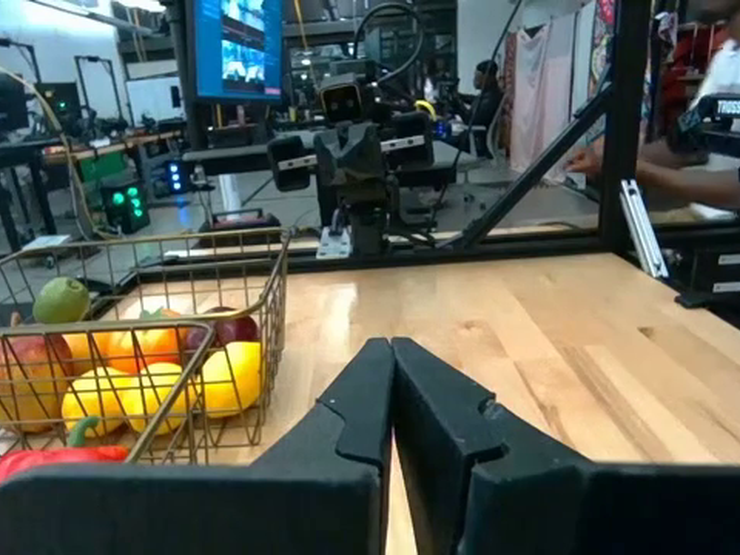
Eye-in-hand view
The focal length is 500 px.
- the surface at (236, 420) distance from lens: 0.379 m
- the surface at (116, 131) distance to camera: 3.274 m
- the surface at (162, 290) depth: 0.638 m
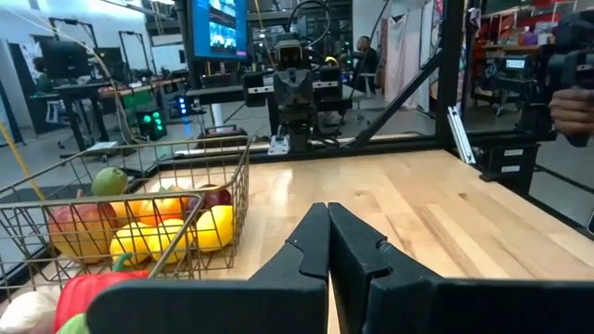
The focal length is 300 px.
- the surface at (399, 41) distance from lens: 3.471 m
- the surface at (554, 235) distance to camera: 0.364 m
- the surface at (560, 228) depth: 0.375 m
